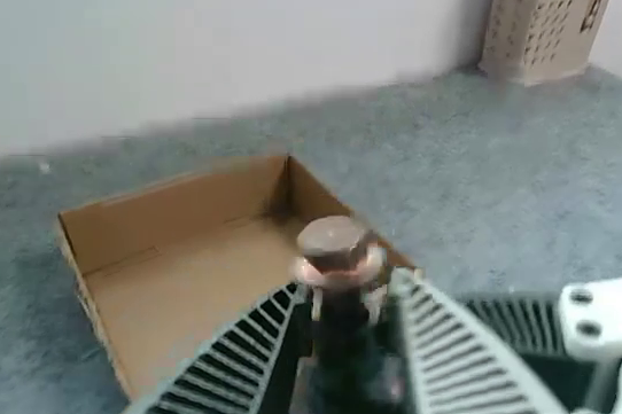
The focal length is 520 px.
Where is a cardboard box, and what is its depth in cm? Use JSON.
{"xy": [171, 257], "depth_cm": 34.9}
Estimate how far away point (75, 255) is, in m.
0.315
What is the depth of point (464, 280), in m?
0.354
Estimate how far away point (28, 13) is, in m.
0.384
